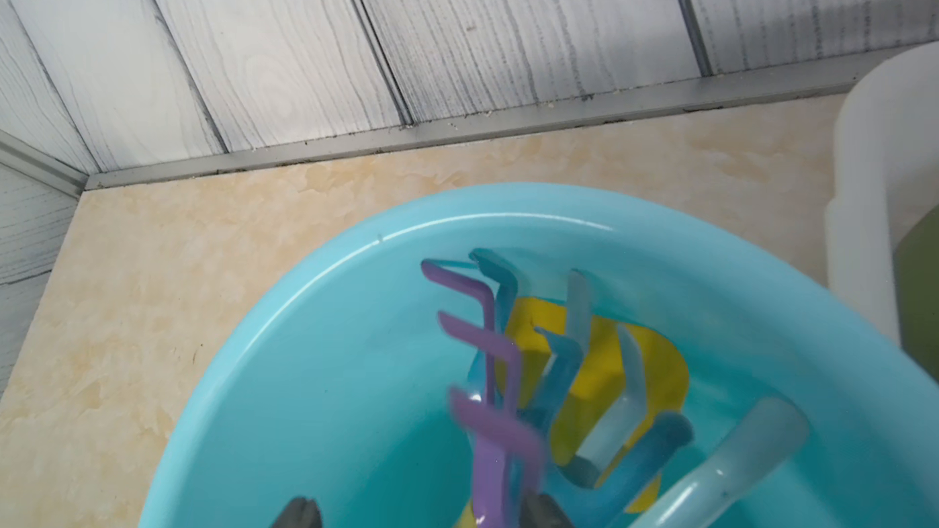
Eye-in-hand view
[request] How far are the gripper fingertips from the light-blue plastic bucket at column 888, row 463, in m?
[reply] 0.091
